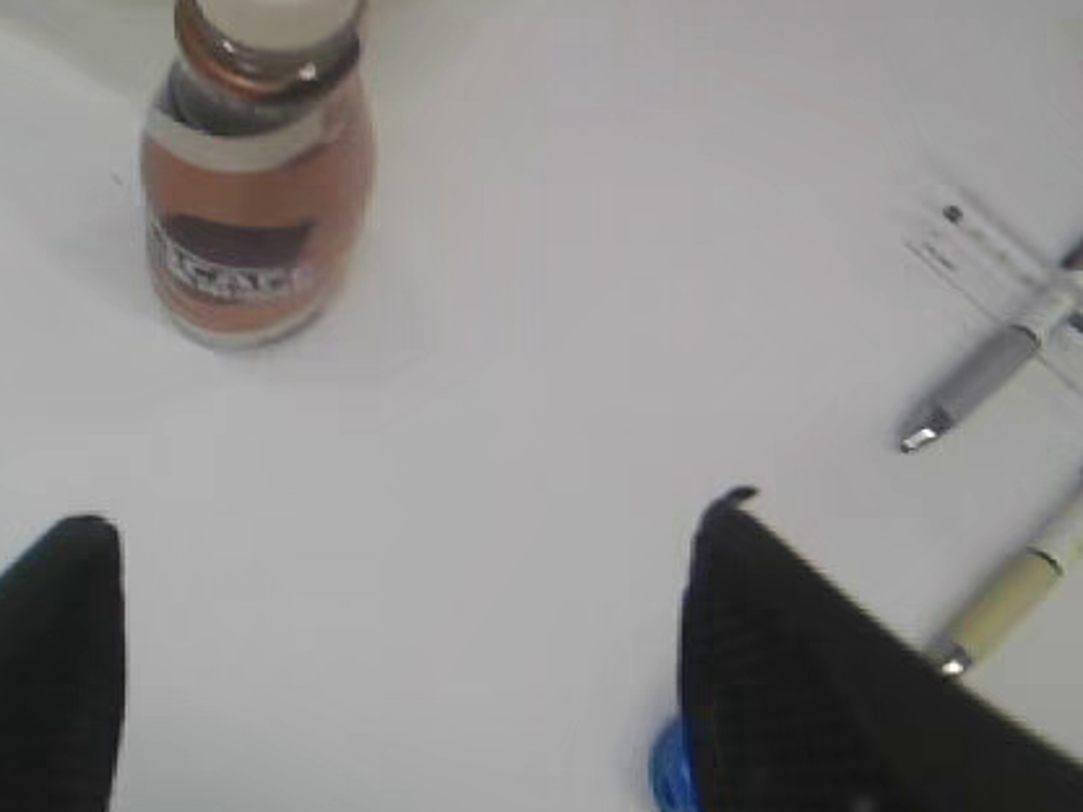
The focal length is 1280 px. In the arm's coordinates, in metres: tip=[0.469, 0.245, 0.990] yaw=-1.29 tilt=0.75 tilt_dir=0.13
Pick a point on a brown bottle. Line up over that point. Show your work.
Brown bottle: at (256, 134)
Where the gripper would land: (263, 709)
Gap right in the image ≈ -0.013 m
Gap up in the image ≈ 0.106 m
Image right, in the arm's axes = (cos(yaw), sin(yaw)) = (cos(-1.29), sin(-1.29)) = (0.277, -0.961)
Image up, in the arm's axes = (-sin(yaw), cos(yaw)) = (0.961, 0.277)
Move = gap right × image right + gap up × image up = -0.013 × (0.277, -0.961) + 0.106 × (0.961, 0.277) = (0.098, 0.042) m
Target = tip + move = (0.469, 0.245) + (0.098, 0.042) = (0.567, 0.287) m
Distance to move = √(0.098² + 0.042²) = 0.107 m
Lined up before moving (within 0.02 m)? 0.107 ≥ 0.02, so no
